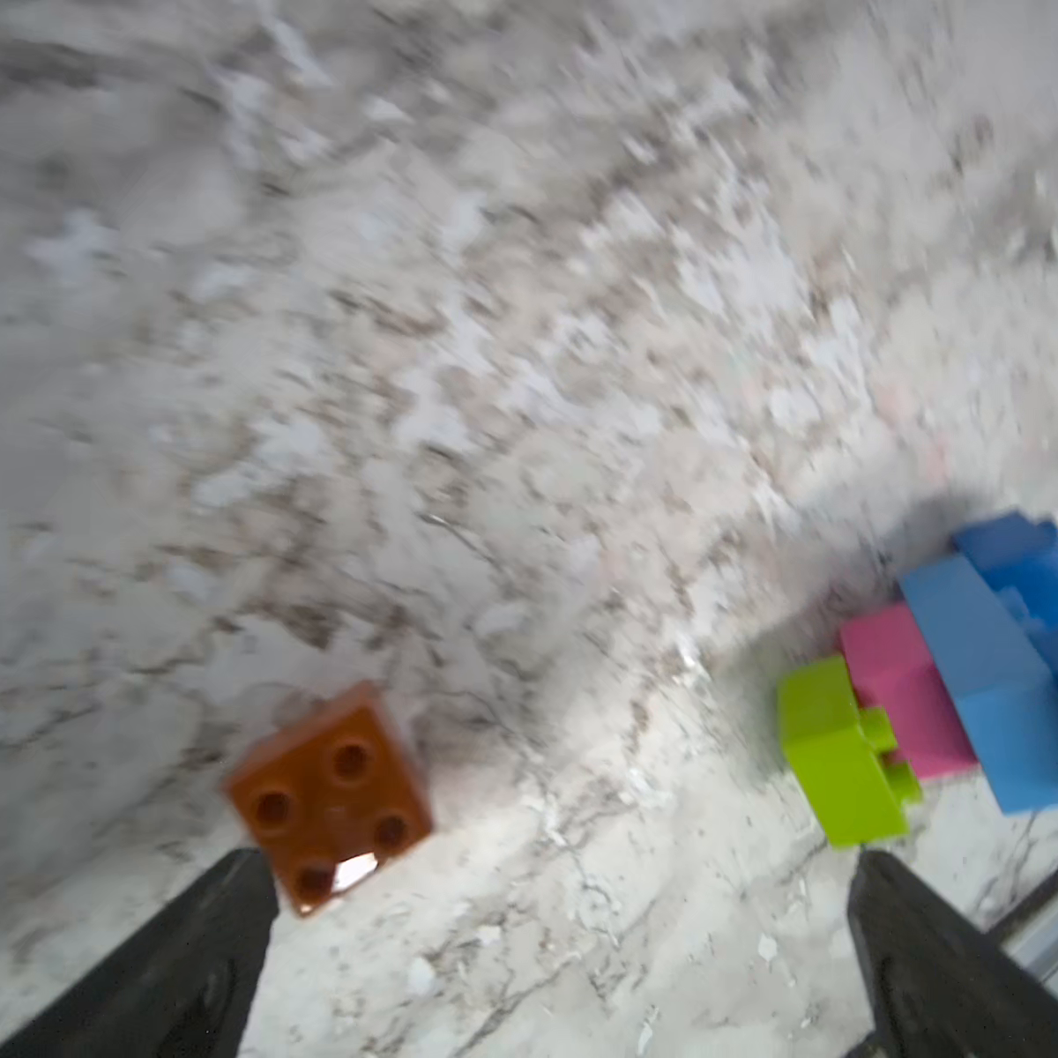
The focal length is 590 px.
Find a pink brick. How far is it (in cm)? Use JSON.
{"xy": [892, 670], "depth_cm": 14.9}
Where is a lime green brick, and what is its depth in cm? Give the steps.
Position in the image: (839, 740)
Opposite edges: (797, 777), (892, 732)
Size in the image = sqrt((892 - 797)^2 + (777 - 732)^2) = 105 px
Actual size ≈ 2.5 cm
Distance = focal length * actual size / size in the image = 590 * 2.5 / 105 = 14.0 cm
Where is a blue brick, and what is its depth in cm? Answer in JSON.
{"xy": [998, 681], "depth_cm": 12.7}
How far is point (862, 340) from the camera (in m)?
0.178
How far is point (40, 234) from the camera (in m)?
0.121
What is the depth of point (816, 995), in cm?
18.0
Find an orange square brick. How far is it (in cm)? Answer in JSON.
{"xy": [328, 795], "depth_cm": 12.0}
